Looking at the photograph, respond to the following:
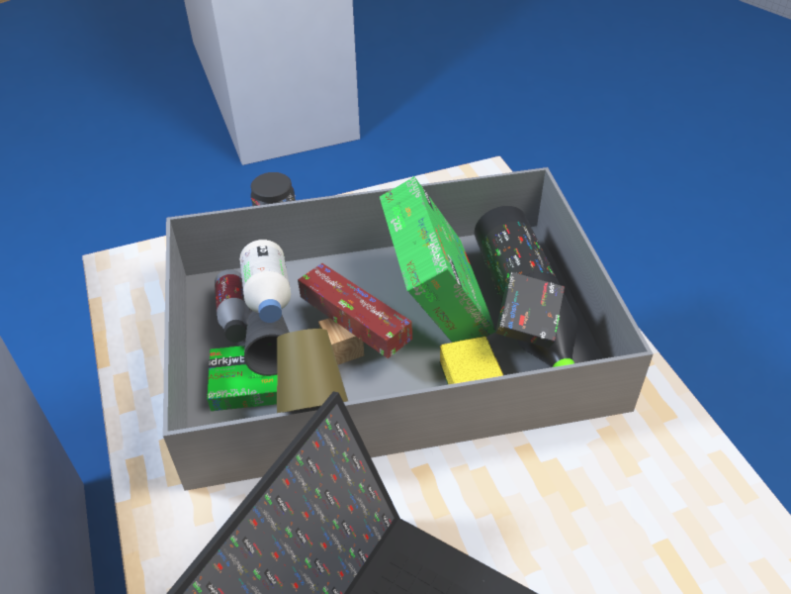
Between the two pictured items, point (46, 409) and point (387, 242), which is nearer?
point (387, 242)

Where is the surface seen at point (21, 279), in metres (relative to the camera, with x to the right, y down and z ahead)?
(-1.041, -0.048, 2.156)

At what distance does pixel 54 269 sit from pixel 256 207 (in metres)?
1.252

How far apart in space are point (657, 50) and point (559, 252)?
83.78 inches

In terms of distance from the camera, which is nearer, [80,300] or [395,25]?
[80,300]

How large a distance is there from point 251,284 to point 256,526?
38.2 cm

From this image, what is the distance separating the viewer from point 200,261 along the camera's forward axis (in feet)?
4.040

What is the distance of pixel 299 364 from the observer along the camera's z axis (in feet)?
2.997

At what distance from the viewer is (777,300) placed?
2.060m

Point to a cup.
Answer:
[307, 370]

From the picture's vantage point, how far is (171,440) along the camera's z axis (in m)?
0.898

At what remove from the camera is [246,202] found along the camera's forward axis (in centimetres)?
238.4

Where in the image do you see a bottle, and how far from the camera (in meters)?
(231,305), 1.101 meters

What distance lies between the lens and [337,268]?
4.110ft

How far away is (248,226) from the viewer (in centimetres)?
120.0

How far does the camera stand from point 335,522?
0.835 metres

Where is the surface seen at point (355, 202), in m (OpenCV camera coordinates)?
(-0.062, -0.147, 1.209)

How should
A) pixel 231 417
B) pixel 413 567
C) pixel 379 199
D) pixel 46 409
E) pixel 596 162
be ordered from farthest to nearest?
pixel 596 162 > pixel 46 409 > pixel 379 199 > pixel 231 417 > pixel 413 567

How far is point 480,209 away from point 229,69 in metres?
1.299
